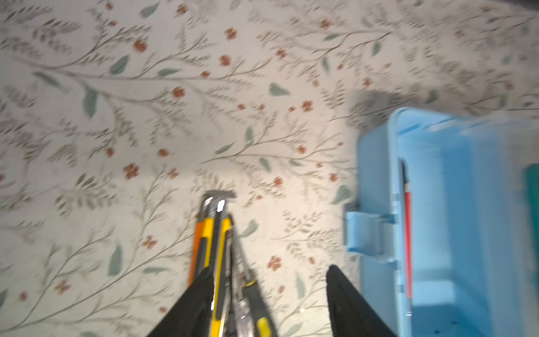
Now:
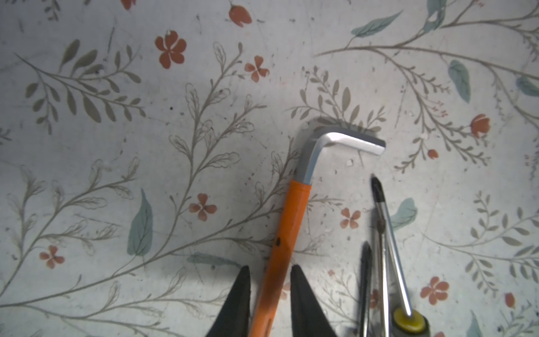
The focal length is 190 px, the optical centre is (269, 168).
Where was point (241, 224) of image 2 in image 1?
[170, 247]
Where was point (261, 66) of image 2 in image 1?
[175, 172]
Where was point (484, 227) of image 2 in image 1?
[290, 227]
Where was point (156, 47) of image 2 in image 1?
[124, 170]
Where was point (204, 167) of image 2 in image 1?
[149, 222]
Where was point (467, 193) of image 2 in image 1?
[279, 212]
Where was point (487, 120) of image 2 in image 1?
[280, 178]
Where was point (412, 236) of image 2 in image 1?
[257, 237]
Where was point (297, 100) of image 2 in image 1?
[193, 184]
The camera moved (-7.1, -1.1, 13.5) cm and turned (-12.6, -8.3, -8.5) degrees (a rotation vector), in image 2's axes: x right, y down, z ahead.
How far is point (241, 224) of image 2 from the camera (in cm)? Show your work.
Match in image 1: (170, 247)
Lens distortion: small
With the camera's turn undone = (170, 247) rotated by (12.6, 8.3, 8.5) degrees = (201, 187)
Shift in x = 201 - 241 = -40 px
Pixels from centre = 201 - 269 = -68 px
Depth = (focal length * move right - pixels from centre * move ahead) / shift = (190 * (-7.1) - (-68) * 13.5) / (-40) = (-1349 - (-918)) / (-40) = -431 / (-40) = 10.8 cm
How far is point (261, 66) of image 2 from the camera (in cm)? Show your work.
Match in image 1: (175, 172)
Lens distortion: small, but non-square pixels can throw off triangulation
Estimated depth ~ 10.1 cm
